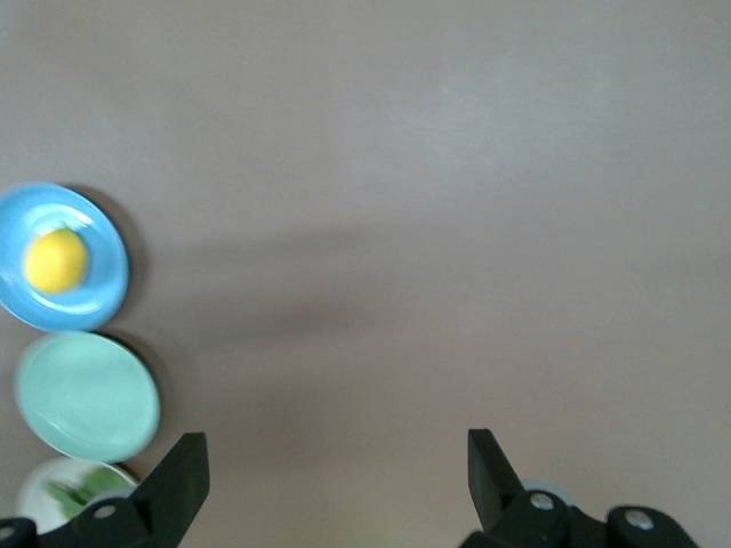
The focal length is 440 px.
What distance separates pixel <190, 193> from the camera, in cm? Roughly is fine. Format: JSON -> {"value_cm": 57}
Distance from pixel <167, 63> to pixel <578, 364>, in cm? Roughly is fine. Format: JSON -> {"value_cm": 65}
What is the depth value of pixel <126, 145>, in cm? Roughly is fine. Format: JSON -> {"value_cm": 56}
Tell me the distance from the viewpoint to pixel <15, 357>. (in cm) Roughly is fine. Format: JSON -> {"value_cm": 64}
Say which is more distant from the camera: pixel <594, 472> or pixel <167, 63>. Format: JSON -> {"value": "pixel <594, 472>"}
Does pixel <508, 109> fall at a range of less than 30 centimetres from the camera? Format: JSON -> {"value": false}
